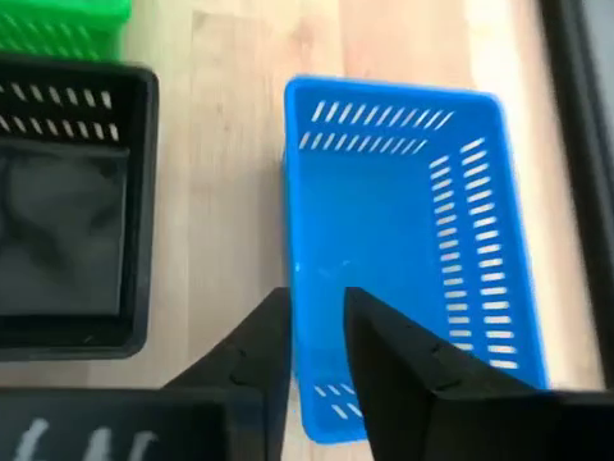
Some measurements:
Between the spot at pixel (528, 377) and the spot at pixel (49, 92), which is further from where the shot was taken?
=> spot at pixel (528, 377)
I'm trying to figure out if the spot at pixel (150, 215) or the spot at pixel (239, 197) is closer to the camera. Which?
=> spot at pixel (150, 215)
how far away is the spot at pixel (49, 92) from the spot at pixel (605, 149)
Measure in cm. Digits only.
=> 31.5
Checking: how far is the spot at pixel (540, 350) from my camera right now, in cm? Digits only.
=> 18.6
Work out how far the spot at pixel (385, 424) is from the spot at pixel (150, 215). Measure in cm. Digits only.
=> 10.4
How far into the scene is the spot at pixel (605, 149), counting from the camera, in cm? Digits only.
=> 27.5
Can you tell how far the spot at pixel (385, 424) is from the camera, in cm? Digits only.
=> 7.7
